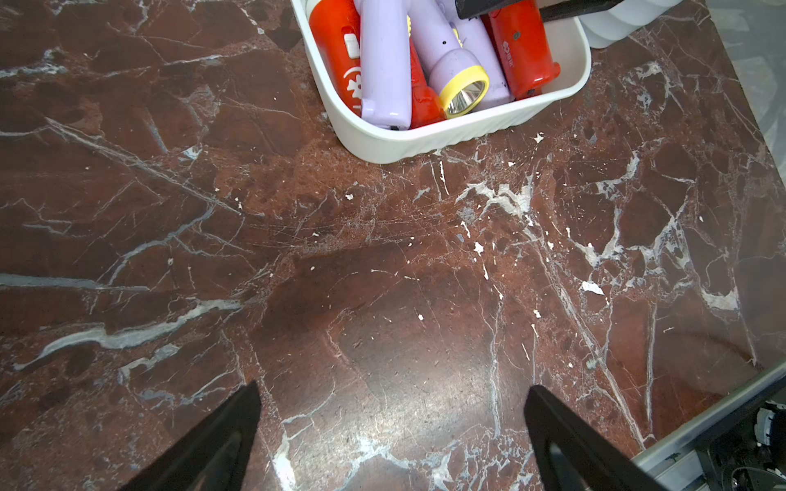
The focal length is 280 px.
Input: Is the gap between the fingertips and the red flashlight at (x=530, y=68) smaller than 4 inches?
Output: No
